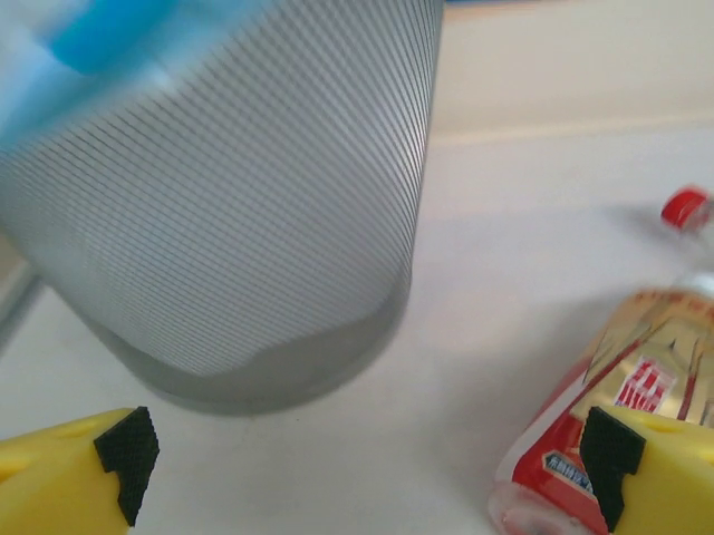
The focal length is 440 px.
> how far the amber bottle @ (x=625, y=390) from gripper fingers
13.8 centimetres away.
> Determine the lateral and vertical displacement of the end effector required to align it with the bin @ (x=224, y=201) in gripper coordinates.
It's 4.7 centimetres left and 2.8 centimetres up in the gripper's frame.
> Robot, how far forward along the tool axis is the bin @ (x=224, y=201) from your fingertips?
7.3 centimetres ahead.
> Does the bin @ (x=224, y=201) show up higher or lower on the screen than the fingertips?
In the image, the bin @ (x=224, y=201) appears higher than the fingertips.
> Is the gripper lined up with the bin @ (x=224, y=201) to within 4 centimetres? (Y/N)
N
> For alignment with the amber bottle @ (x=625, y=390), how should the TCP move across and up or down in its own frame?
Shift 10.8 centimetres right and 5.1 centimetres down.
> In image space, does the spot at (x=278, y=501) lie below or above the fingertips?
In the 2D image, the spot at (x=278, y=501) is below the fingertips.
